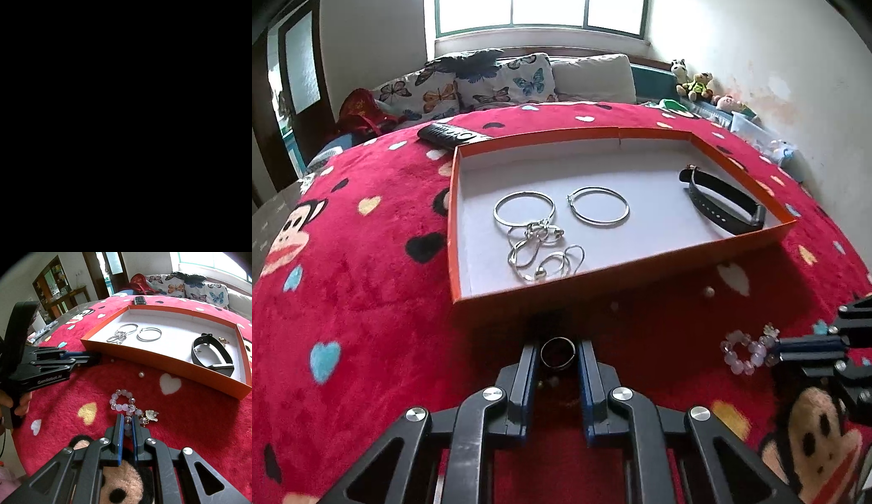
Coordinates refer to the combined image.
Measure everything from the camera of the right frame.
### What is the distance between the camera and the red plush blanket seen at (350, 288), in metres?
approximately 0.144 metres

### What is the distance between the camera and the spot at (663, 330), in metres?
approximately 0.133 metres

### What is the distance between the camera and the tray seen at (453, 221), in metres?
approximately 0.157 metres

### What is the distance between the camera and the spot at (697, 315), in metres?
approximately 0.141 metres

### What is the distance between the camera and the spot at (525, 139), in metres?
approximately 0.251 metres

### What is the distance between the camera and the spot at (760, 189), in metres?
approximately 0.212 metres

